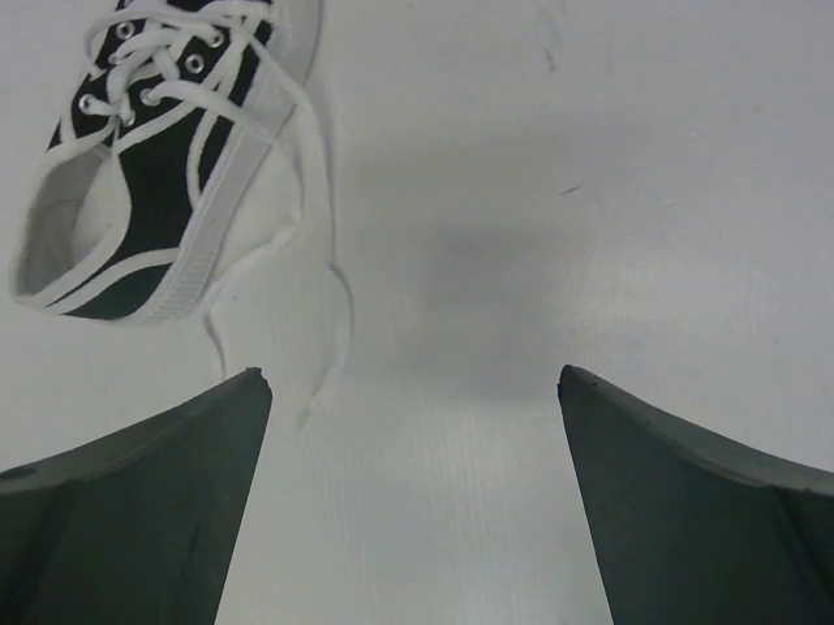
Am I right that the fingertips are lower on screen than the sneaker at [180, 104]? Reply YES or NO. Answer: YES
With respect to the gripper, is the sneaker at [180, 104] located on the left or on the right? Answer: left
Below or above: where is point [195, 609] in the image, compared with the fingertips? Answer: below
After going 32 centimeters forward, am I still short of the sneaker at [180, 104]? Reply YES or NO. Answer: NO
